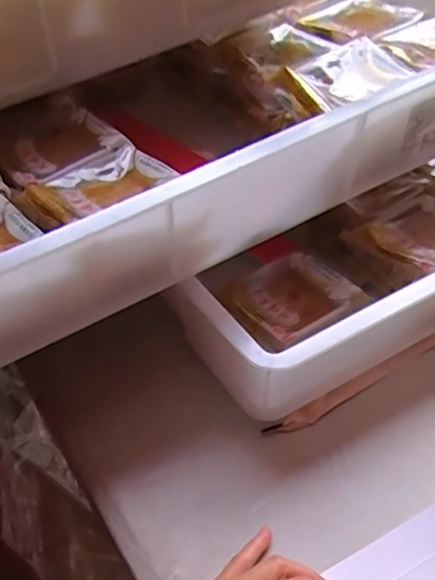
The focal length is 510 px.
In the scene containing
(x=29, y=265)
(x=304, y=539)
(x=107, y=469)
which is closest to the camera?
(x=29, y=265)

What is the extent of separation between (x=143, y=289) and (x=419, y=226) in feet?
0.921

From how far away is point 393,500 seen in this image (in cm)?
38.3

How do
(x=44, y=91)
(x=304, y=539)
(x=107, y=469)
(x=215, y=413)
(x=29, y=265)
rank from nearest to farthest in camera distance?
1. (x=29, y=265)
2. (x=304, y=539)
3. (x=107, y=469)
4. (x=215, y=413)
5. (x=44, y=91)

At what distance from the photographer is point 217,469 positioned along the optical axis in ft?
1.336

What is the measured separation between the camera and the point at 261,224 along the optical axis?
44.4 cm

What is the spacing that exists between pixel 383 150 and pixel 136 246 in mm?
242

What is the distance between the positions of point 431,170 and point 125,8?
0.331 m

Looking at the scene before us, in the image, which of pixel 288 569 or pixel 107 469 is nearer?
pixel 288 569

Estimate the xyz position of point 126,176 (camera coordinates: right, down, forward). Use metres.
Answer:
(-0.071, -0.080, 0.420)

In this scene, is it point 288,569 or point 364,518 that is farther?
point 364,518

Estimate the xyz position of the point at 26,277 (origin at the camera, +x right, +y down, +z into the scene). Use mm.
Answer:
(-117, -5, 316)

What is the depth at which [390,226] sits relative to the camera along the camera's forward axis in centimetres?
52.3

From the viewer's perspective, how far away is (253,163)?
0.394 metres

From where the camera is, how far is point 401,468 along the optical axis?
1.329 ft

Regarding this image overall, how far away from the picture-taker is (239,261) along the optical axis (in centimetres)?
53.0

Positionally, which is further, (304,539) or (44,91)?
(44,91)

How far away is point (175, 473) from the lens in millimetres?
404

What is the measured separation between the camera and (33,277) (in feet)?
1.048

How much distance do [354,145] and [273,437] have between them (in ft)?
0.788

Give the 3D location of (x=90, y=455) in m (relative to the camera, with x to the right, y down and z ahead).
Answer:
(-0.107, 0.141, 0.409)

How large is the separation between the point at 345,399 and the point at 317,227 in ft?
0.650

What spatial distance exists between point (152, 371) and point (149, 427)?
5.7 cm
